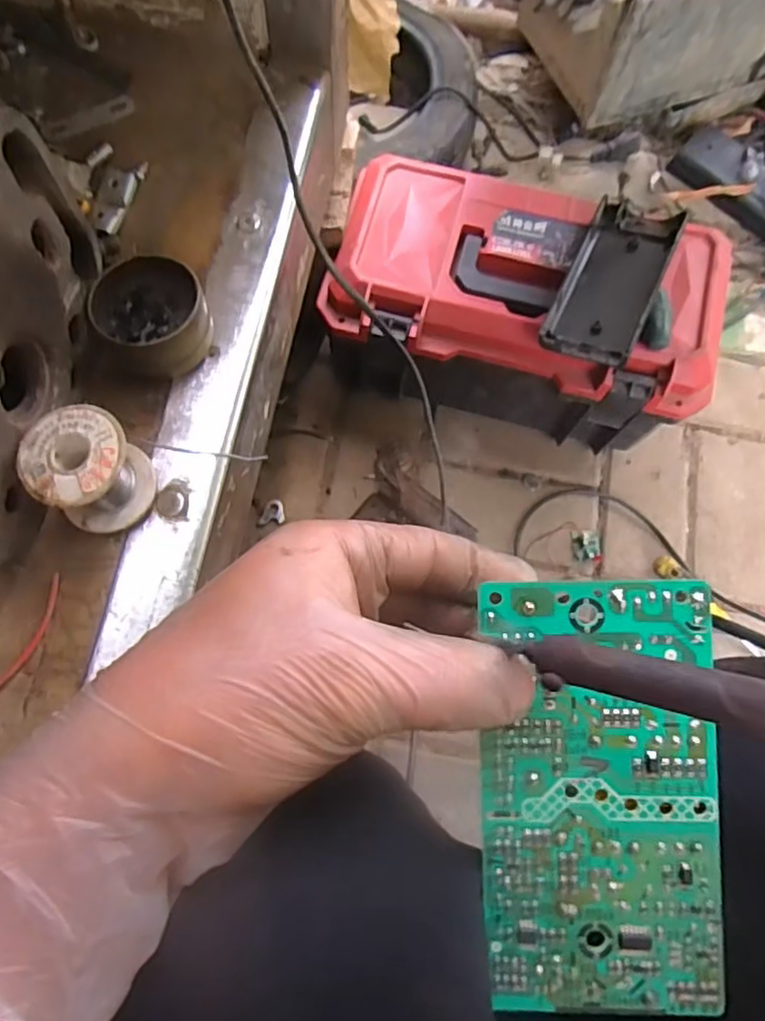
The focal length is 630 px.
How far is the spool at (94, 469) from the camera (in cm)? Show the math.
Endpoints: (41, 418), (133, 527)
Actual span ~ 7.8 cm
Apparent span = sqrt((133 - 41)**2 + (527 - 418)**2) = 143 px
Depth = focal length * actual span / apparent span = 630 * 7.8 / 143 = 34.4 cm
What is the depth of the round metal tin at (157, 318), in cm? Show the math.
Endpoints: (87, 317), (211, 318)
Actual span ~ 7.4 cm
Apparent span = sqrt((211 - 87)**2 + (318 - 317)**2) = 124 px
Depth = focal length * actual span / apparent span = 630 * 7.4 / 124 = 37.6 cm
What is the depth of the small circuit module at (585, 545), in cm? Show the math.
Endpoints: (585, 530), (585, 563)
Actual span ~ 3.5 cm
Apparent span = 563 - 530 = 33 px
Depth = focal length * actual span / apparent span = 630 * 3.5 / 33 = 66.8 cm
